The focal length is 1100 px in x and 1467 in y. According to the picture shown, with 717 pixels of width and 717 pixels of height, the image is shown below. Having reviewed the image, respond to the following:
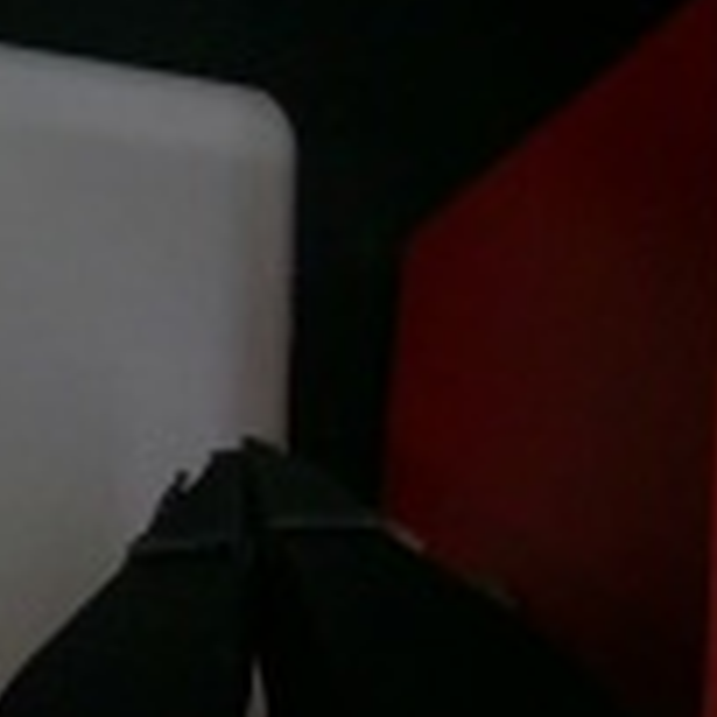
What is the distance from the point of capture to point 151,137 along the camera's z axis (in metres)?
0.20

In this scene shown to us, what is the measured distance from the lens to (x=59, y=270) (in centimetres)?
18.9

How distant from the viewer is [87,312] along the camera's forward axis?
0.19 meters

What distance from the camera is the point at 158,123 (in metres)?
0.20

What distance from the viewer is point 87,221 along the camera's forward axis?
0.630ft

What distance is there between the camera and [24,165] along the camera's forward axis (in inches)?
7.47
